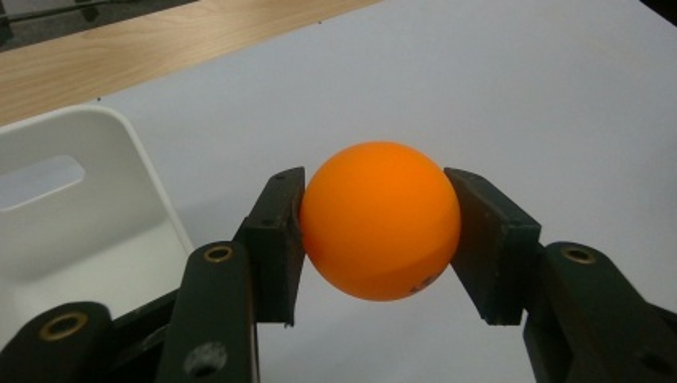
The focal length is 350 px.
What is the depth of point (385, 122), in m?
0.290
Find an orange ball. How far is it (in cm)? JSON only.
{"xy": [379, 206], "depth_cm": 8.2}
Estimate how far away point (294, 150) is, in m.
0.266
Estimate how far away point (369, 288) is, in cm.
8.5
